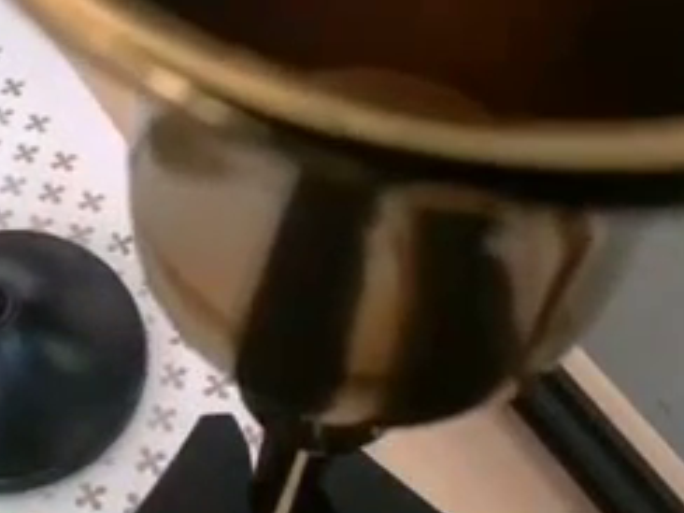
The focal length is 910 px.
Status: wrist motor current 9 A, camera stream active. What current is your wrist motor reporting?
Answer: 9 A
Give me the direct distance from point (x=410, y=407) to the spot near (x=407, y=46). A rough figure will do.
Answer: 4 centimeters.
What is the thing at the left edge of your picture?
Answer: It's a round, glossy black object, partly cut off by the edge, that looks like a lid or a base.
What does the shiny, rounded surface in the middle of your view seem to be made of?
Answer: Polished metal
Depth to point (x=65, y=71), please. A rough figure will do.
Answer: 26 centimeters.
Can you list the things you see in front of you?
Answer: I see a shiny rounded metal vessel with a gold-toned rim, a round black object, a white surface with small dark crosses, and some black parts near the bottom.
